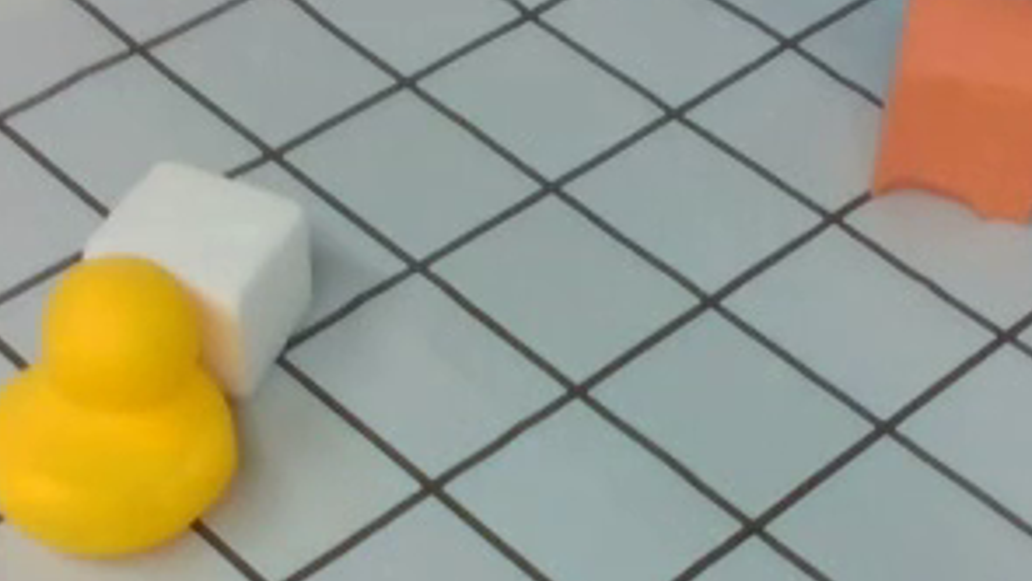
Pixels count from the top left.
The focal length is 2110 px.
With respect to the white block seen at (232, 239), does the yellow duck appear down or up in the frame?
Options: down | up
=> down
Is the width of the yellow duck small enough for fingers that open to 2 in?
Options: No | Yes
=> Yes
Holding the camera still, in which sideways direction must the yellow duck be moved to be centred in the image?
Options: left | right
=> right
